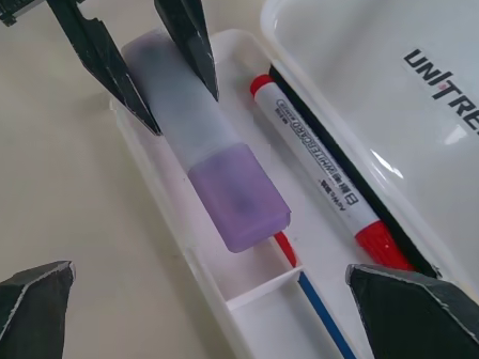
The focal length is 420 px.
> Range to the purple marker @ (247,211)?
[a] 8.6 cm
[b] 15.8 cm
b
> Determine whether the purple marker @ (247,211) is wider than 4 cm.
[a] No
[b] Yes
a
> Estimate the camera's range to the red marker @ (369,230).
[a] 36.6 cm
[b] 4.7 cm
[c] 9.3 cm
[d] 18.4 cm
d
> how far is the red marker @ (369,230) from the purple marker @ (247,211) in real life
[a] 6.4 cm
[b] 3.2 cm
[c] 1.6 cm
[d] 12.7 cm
a
